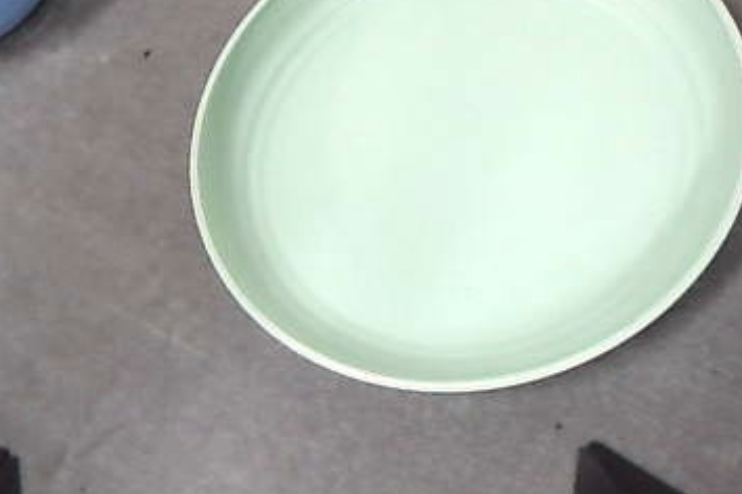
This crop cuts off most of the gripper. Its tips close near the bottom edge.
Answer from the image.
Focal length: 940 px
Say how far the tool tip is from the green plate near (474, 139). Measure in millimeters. Approximately 254 mm.
